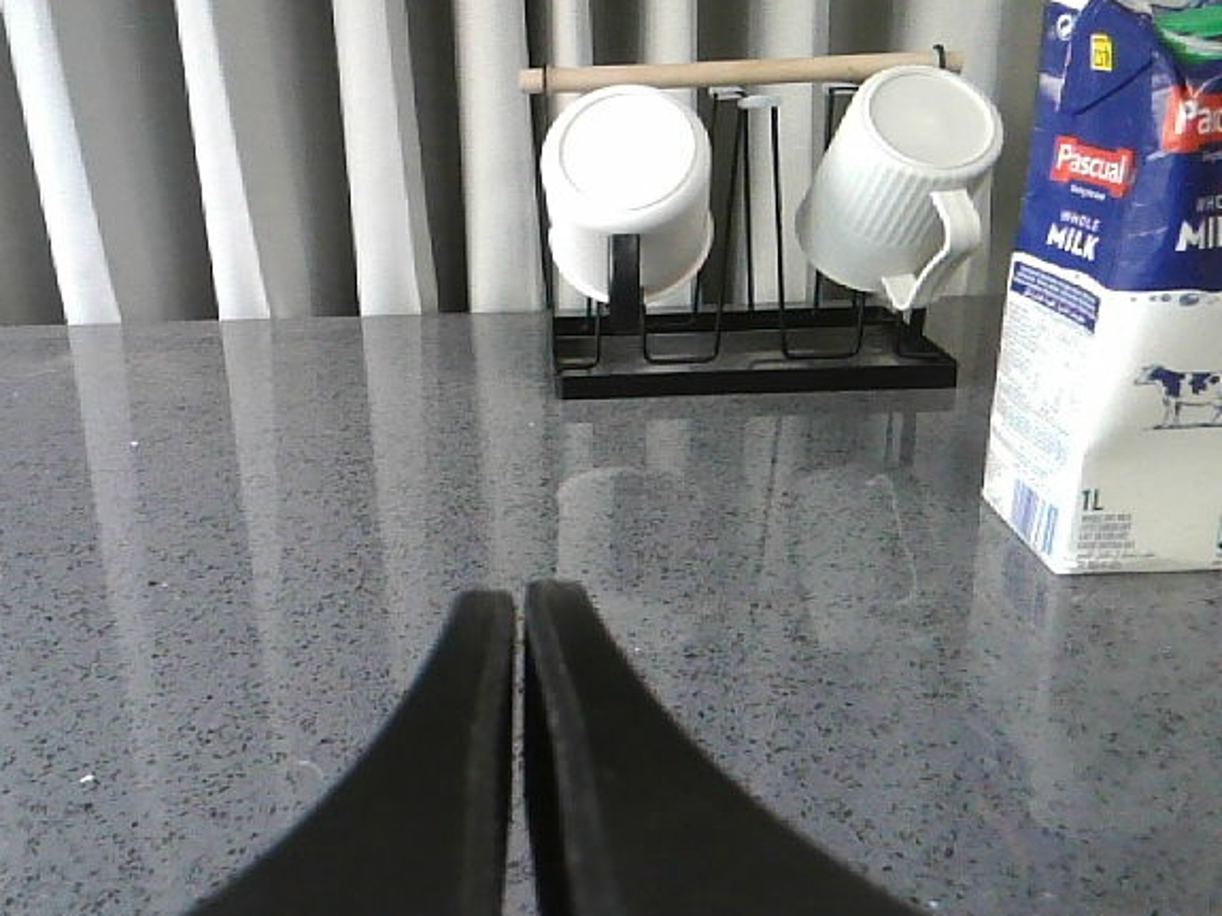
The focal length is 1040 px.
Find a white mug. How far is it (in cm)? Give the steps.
Location: (889, 219)
Edges: (860, 289), (957, 77)
Span in pixels = √((957 - 860)² + (289 - 77)²) = 233 px
True span ≈ 11.8 cm
Distance = focal length × true span / span in pixels = 1040 × 11.8 / 233 = 52.7 cm
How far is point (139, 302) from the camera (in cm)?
79.7
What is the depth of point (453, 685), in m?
0.090
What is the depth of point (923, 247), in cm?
54.3
